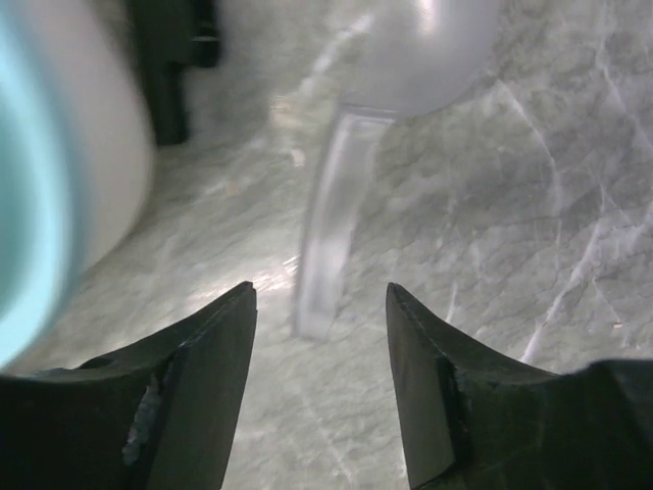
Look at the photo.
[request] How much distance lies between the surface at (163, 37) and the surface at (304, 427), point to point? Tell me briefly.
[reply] Estimated: 8.7 inches.
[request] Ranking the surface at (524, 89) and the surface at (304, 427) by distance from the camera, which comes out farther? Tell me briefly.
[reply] That's the surface at (304, 427).
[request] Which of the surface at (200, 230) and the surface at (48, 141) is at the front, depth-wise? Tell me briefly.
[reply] The surface at (48, 141) is closer to the camera.
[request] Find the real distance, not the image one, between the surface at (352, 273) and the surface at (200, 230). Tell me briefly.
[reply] About 3.3 inches, straight-line.
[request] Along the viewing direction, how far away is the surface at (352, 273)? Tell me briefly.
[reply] Approximately 8.2 inches.
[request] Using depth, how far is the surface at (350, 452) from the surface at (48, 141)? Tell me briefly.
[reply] Roughly 8.9 inches in a straight line.
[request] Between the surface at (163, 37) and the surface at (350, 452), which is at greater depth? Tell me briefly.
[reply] I think the surface at (350, 452).
